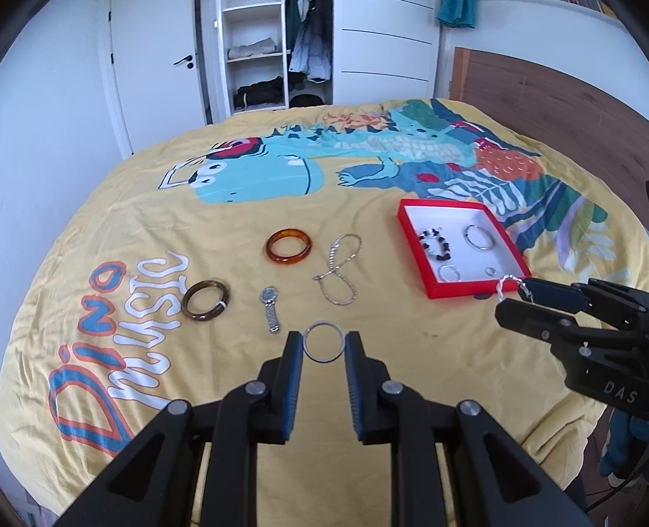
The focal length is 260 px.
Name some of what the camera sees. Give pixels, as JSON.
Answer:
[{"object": "thin silver hoop", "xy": [324, 322]}, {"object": "wooden headboard", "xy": [559, 102]}]

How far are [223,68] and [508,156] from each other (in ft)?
4.880

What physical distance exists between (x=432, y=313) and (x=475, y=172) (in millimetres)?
562

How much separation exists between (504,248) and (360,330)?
0.337 m

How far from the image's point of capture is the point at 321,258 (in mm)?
409

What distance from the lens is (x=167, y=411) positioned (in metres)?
0.060

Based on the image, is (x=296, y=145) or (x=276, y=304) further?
(x=296, y=145)

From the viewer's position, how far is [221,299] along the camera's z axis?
0.353 m

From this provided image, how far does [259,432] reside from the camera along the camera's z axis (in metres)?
0.064

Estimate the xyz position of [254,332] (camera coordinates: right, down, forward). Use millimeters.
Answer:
(-91, 89, 317)

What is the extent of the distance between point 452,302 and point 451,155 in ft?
2.026

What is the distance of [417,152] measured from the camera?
0.722 meters

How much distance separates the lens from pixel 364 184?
0.567 metres

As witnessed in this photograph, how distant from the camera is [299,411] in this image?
24.5 centimetres

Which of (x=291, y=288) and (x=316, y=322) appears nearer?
(x=316, y=322)

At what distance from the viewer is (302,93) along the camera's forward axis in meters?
1.754

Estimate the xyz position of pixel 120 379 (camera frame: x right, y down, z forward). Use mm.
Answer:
(-269, 150, 235)

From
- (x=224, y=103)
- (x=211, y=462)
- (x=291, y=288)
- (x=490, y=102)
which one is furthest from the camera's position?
(x=224, y=103)
